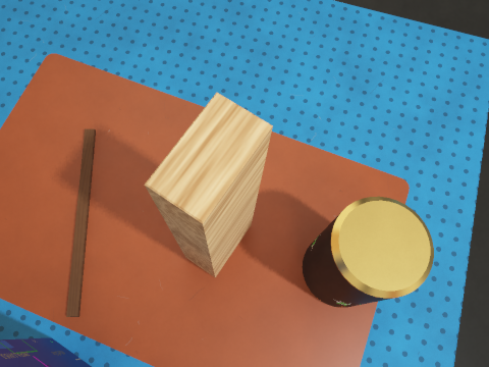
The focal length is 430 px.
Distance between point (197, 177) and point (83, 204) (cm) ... 24 centimeters
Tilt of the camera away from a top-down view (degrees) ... 19 degrees
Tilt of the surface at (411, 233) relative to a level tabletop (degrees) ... 0 degrees
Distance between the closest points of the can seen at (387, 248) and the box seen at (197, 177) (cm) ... 5 centimeters
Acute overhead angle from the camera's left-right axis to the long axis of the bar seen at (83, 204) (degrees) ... 88 degrees
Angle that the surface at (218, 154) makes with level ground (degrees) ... 0 degrees
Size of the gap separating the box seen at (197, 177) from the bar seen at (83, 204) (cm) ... 9 centimeters
